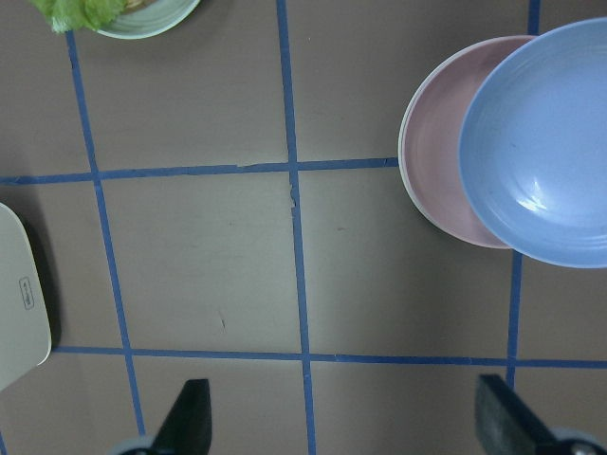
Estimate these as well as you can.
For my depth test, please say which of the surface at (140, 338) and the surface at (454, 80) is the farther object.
the surface at (140, 338)
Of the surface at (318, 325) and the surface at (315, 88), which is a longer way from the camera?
the surface at (318, 325)
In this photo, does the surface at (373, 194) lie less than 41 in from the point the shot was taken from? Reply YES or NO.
YES
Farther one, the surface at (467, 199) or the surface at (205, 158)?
the surface at (205, 158)
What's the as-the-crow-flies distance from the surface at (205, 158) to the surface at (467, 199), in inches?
11.2 in
